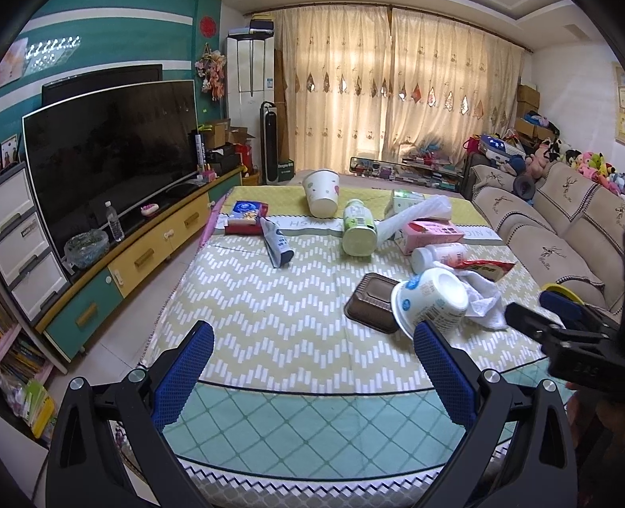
Prompt: Is pixel column 380, row 72 more distant from the camera than 40 inches? Answer yes or no.
Response: yes

Prompt: How far from the camera would you say pixel column 312, row 301 is (inches)?
Response: The camera is 11.8 inches from pixel column 312, row 301.

Prompt: quick q: pixel column 344, row 267 farther from cam than pixel column 185, row 232? Answer yes or no.
Response: no

Prompt: Kindly provide the distance between pixel column 185, row 232 and pixel column 242, row 331. [inches]
Response: Best guess: 60.8 inches.

